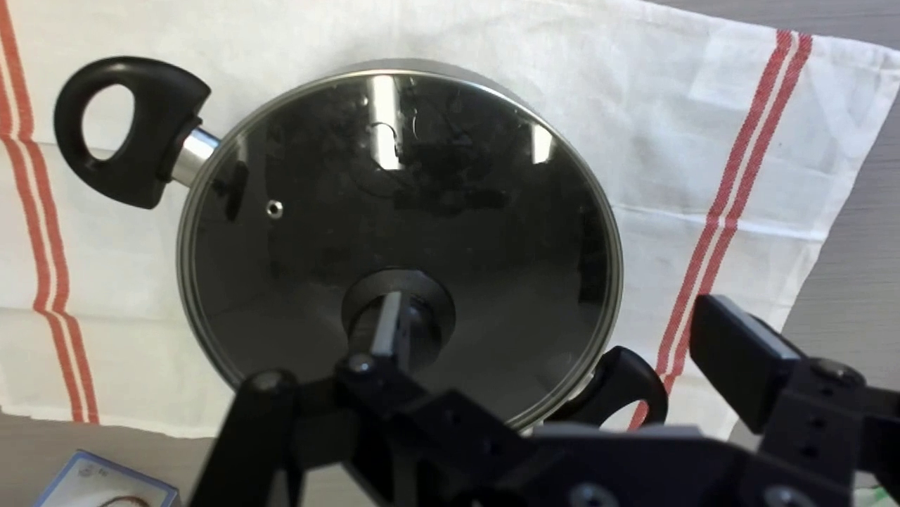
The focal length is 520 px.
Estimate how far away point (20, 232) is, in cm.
38.8
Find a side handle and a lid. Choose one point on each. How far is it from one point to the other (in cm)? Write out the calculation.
Side handle: pixel (129, 177), depth ≈ 26.8 cm
Lid: pixel (391, 170), depth ≈ 25.3 cm
Difference across the image ≈ 13.8 cm
Depth difference = 26.8 - 25.3 = 1.5 cm
Distance = sqrt(difference across the image^2 + depth difference^2) = sqrt(13.8^2 + 1.5^2) = 13.9 cm
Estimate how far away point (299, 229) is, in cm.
26.2
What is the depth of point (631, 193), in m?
0.375
